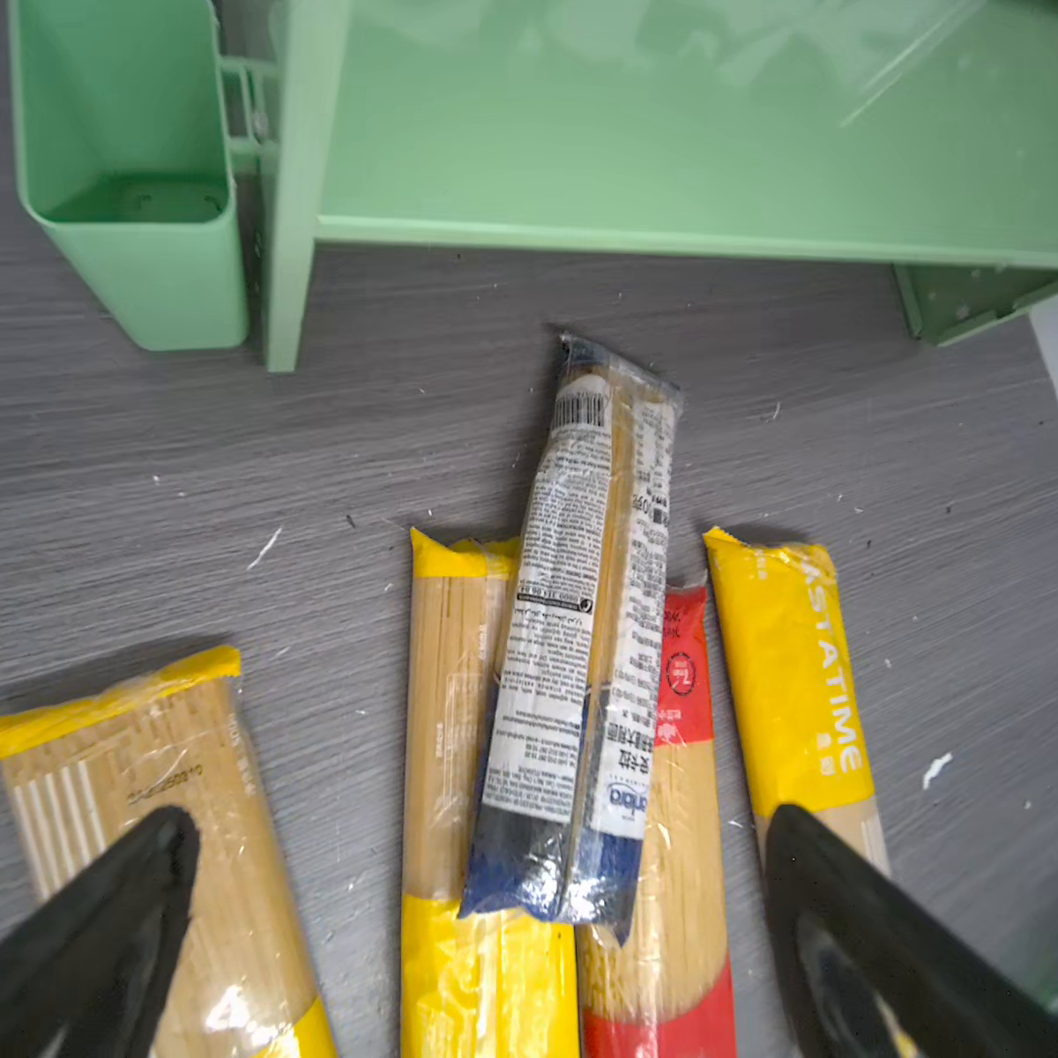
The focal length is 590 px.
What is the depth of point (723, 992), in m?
0.293
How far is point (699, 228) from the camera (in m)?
0.242
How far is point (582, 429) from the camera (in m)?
0.313
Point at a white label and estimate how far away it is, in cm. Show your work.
Pixel: (530, 765)
Opposite edges: (526, 814), (578, 378)
Size in the image = √((578 − 526)² + (814 − 378)²) = 439 px
Physical size ≈ 20.5 cm
Distance from the camera = focal length × physical size ÷ size in the image = 590 × 20.5 ÷ 439 = 27.6 cm
